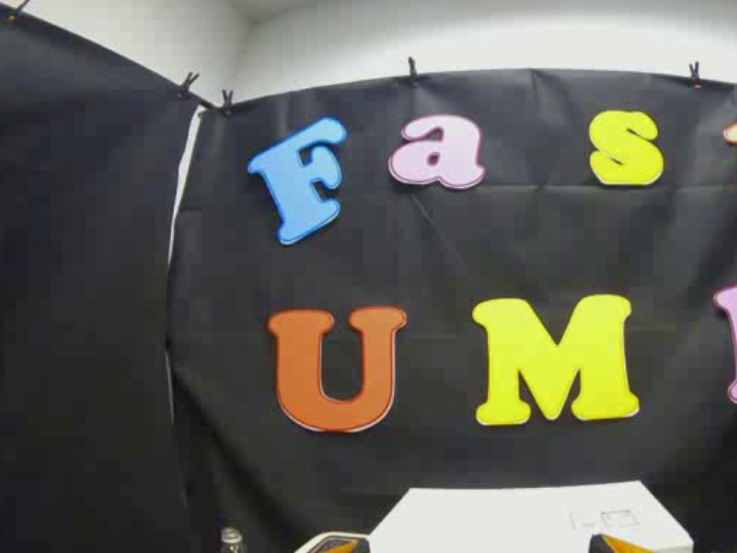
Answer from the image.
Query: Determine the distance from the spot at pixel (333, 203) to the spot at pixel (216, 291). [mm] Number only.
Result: 357
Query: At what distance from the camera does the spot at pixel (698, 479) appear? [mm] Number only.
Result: 660
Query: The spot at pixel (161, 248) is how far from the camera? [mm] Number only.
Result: 1060
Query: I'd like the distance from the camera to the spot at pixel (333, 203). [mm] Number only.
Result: 1070
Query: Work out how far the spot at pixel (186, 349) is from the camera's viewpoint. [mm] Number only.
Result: 1028
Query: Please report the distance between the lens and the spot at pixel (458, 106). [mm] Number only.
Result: 1071
